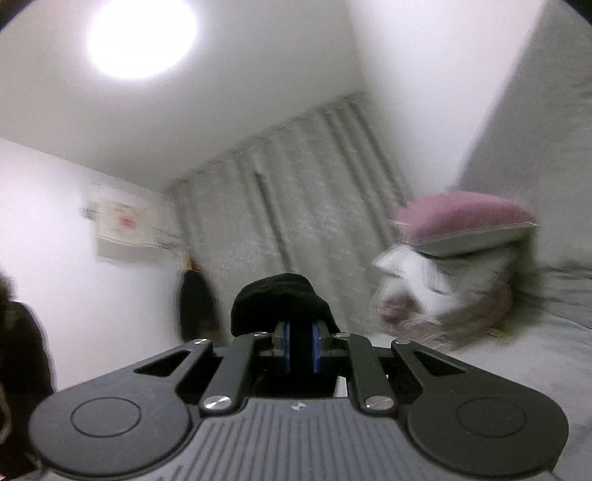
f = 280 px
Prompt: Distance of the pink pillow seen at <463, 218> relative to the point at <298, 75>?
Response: approx 229.7 cm

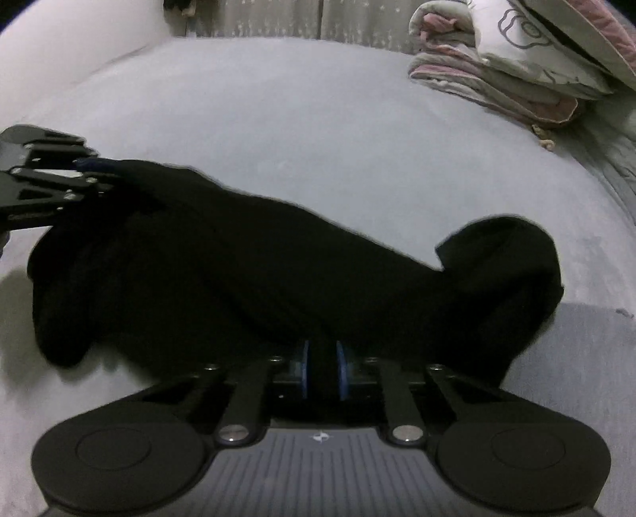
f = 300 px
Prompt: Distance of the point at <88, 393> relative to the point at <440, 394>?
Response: approx 21.2 cm

